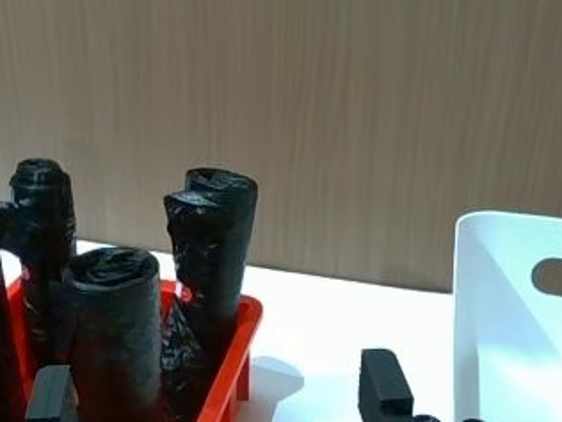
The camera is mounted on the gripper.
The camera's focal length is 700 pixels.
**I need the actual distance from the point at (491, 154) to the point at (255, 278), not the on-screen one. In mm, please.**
It comes to 232 millimetres.

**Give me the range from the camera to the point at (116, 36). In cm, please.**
Looks like 60.1 centimetres.

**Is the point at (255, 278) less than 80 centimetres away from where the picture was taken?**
Yes

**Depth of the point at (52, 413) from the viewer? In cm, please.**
14.4 centimetres.

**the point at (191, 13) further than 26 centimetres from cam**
Yes

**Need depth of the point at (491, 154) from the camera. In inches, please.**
The camera is 22.9 inches from the point at (491, 154).

